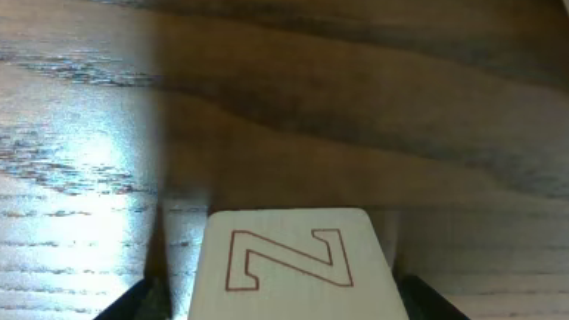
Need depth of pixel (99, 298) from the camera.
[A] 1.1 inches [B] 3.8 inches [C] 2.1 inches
[B]

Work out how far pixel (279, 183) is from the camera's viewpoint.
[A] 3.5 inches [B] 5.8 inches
[A]

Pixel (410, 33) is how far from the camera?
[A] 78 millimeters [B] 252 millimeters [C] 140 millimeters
[A]

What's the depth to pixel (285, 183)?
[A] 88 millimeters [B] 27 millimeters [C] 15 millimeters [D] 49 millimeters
[A]

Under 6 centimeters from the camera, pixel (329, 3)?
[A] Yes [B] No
[B]

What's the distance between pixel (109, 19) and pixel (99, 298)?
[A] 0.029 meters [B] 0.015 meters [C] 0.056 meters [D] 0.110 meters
[C]

